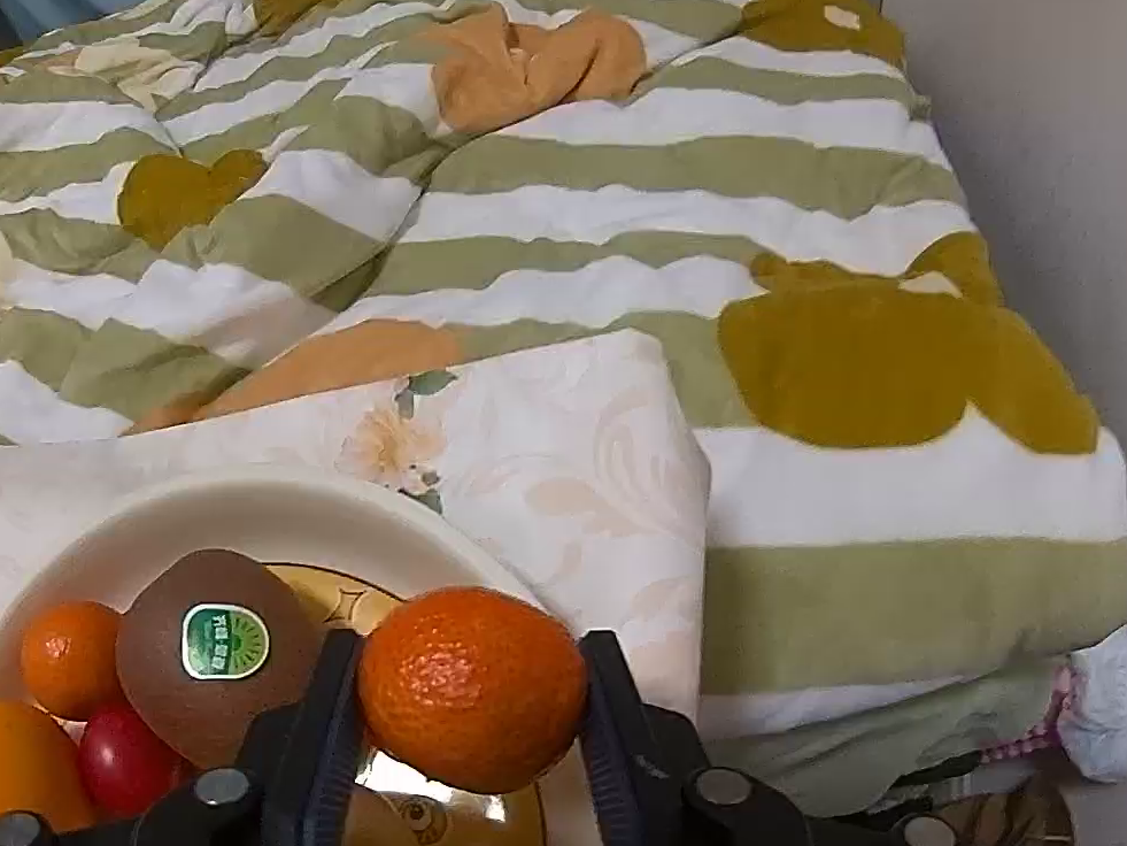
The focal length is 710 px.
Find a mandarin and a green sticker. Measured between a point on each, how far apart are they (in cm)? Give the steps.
Mandarin: pixel (466, 678), depth ≈ 9.9 cm
Green sticker: pixel (224, 637), depth ≈ 15.4 cm
Offset in the image plane ≈ 5.6 cm
Depth offset = 15.4 − 9.9 = 5.5 cm
Distance = √(offset in the image plane² + depth offset²) = √(5.6² + 5.5²) = 7.8 cm
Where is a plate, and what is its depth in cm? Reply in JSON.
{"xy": [364, 544], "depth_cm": 18.6}
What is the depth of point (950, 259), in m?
0.380
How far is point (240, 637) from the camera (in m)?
0.155
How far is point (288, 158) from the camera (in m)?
0.527
